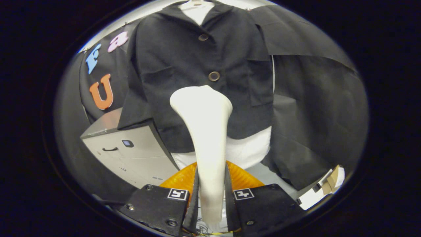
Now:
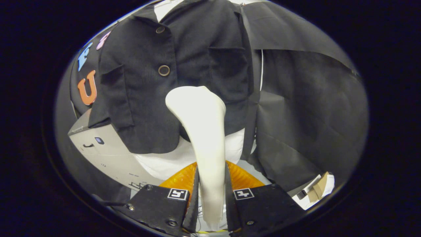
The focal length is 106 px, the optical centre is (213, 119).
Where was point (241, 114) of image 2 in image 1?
[269, 115]
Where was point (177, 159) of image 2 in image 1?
hidden
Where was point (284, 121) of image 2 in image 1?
[296, 122]
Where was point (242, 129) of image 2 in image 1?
[271, 127]
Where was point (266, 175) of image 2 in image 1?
[280, 175]
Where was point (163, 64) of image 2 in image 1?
[214, 70]
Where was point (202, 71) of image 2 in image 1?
[243, 78]
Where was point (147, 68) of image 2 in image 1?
[198, 73]
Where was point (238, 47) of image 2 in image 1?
[267, 60]
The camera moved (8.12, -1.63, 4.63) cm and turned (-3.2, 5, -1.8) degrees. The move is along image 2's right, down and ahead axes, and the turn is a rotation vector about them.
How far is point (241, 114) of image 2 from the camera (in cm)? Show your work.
In image 1: (269, 115)
Lens distortion: too large to triangulate
Estimated depth: about 25.7 cm
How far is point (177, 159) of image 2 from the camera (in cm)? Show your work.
In image 1: hidden, so can't triangulate
Estimated depth: about 25.4 cm
